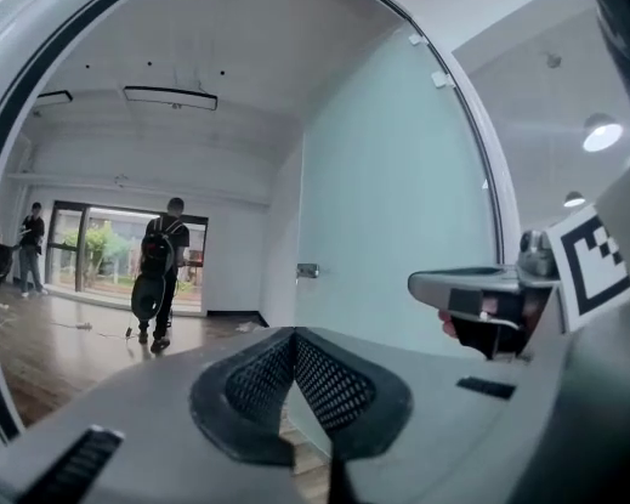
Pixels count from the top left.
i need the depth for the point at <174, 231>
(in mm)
Its depth is about 1506 millimetres.
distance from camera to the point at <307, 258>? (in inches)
The point at <307, 258> sits about 40.6 inches away.
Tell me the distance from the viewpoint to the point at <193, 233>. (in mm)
Its depth is about 2863 millimetres.
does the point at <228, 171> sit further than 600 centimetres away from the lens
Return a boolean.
false
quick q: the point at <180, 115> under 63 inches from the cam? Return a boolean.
false
